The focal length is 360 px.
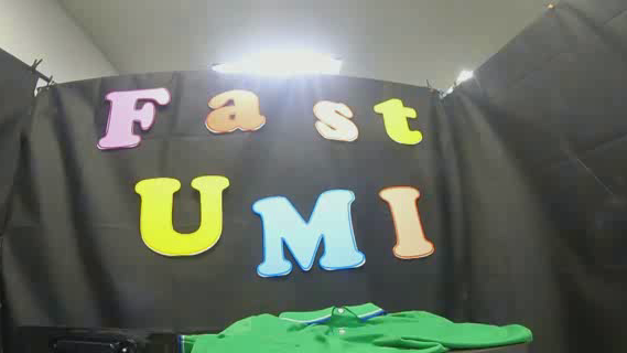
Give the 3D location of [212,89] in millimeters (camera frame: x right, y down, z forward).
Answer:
(-400, -432, 1438)

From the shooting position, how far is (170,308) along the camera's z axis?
96.5 centimetres

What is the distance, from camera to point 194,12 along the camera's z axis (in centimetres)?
219.7

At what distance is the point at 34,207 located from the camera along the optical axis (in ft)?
3.06

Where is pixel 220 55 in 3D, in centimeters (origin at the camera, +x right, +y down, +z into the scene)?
(-66.0, -111.1, 261.3)

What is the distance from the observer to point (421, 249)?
47.44 inches

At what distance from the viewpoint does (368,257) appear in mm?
1166

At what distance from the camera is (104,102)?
1.27 m

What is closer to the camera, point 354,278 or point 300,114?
point 354,278

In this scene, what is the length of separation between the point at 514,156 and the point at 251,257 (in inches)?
39.78

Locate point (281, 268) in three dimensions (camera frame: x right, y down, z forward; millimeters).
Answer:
(-101, 334, 1112)

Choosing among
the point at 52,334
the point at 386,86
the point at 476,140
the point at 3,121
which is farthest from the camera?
the point at 386,86

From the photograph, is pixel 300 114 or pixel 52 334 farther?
pixel 300 114

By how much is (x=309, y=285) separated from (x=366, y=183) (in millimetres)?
472

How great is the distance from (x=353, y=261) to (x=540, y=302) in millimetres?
641

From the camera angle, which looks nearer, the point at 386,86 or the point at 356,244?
the point at 356,244

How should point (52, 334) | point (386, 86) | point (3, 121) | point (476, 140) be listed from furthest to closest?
point (386, 86)
point (476, 140)
point (3, 121)
point (52, 334)

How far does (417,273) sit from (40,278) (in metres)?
1.25

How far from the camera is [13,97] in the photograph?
3.357 feet

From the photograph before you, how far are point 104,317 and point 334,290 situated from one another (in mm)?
747

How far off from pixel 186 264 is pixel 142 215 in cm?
24.8

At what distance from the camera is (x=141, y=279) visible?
0.99 meters

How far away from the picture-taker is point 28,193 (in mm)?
947
